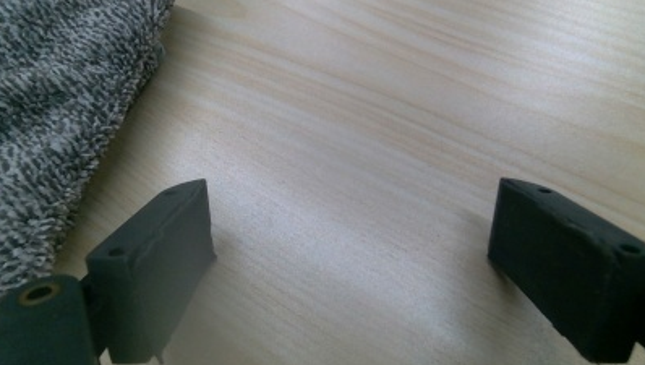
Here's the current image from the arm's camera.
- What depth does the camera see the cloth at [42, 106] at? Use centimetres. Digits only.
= 9.3
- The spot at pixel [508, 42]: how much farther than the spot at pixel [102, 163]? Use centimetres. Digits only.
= 2.6
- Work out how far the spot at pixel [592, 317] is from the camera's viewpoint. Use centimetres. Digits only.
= 6.3
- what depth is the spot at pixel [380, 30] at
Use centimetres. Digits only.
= 14.6
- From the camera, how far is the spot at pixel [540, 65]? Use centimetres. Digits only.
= 13.6
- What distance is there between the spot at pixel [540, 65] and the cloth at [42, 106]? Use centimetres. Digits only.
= 16.7
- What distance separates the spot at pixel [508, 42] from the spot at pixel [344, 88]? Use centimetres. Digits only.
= 7.1
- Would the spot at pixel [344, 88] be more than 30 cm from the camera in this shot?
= no
